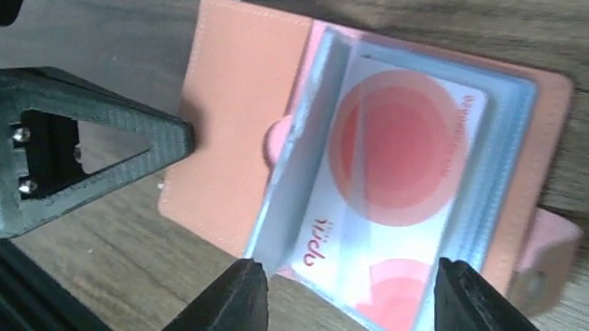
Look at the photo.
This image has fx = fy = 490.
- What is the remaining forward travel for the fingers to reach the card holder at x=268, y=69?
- 11.5 cm more.
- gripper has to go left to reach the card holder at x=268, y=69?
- yes
